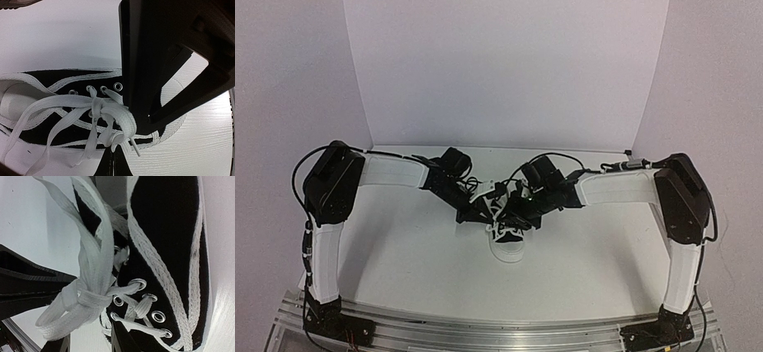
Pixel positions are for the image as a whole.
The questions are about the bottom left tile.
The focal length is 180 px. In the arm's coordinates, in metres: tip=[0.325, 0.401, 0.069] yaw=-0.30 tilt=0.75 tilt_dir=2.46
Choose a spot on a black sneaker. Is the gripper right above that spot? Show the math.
Black sneaker: at (167, 193)
Spot straight below the gripper: (115, 310)
Gap right in the picture ~ 0.033 m
Gap up in the picture ~ 0.075 m
Picture right, in the arm's axes = (cos(yaw), sin(yaw)) = (cos(-0.30), sin(-0.30)) = (0.955, -0.296)
Picture up, in the arm's axes = (-sin(yaw), cos(yaw)) = (0.296, 0.955)
Move = gap right * picture right + gap up * picture up = 0.033 * (0.955, -0.296) + 0.075 * (0.296, 0.955) = (0.054, 0.062) m
Target = tip + move = (0.325, 0.401) + (0.054, 0.062) = (0.379, 0.463) m
Distance to move = sqrt(0.054**2 + 0.062**2) = 0.082 m
Lined up (within 0.02 m)? 0.082 >= 0.02, so no
